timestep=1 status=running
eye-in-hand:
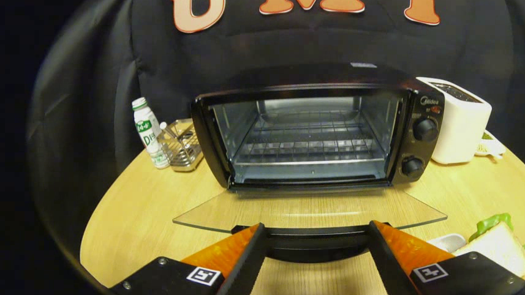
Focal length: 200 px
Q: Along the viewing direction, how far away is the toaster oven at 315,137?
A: 36.7cm
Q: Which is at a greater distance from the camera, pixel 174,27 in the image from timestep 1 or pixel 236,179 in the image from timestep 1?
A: pixel 174,27 in the image from timestep 1
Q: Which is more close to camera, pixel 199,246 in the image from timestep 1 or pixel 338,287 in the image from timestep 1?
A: pixel 338,287 in the image from timestep 1
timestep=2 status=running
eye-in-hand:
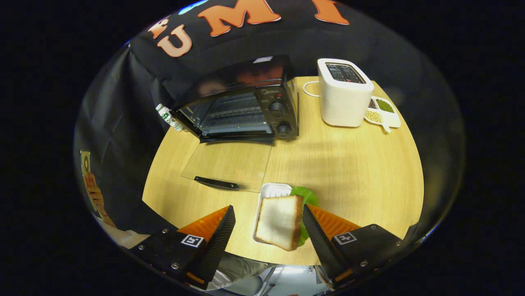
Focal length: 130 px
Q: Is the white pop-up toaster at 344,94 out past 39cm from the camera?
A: nope
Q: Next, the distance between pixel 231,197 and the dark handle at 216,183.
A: 6.4cm
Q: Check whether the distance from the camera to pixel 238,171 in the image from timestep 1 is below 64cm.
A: yep
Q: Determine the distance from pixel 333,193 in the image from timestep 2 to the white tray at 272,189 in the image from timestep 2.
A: 14.0cm
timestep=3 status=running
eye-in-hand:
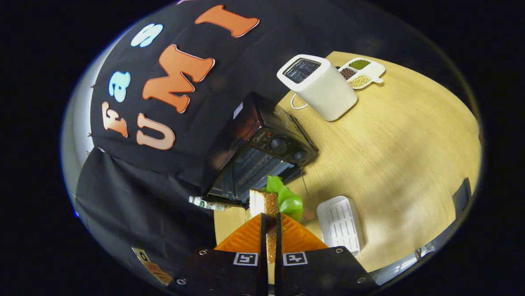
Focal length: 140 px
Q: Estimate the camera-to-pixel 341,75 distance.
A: 25.5cm
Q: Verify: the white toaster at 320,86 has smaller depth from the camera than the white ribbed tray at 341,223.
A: nope
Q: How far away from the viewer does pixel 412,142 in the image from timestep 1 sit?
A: 20.3cm
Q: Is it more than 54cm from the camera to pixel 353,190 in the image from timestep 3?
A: nope
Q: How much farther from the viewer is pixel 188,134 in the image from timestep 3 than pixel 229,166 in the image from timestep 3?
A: 44.2cm
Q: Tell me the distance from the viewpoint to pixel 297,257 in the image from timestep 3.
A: 5.8cm
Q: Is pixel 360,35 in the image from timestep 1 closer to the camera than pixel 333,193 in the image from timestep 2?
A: nope
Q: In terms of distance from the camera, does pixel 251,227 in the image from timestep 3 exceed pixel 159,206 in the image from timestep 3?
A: nope
